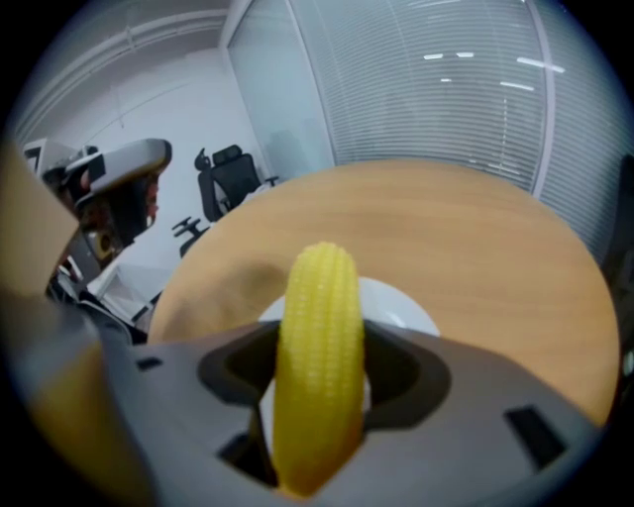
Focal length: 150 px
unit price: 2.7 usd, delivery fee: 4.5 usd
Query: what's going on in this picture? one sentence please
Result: a gripper is holding a yellow ear of corn over a white plate on a round wooden table, with an office chair and glass partitions with blinds behind.
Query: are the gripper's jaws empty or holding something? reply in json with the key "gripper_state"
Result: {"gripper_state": "holding something"}
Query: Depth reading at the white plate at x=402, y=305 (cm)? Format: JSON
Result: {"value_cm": 11.1}
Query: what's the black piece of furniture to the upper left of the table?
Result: an office chair
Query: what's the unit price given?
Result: 2.7 usd
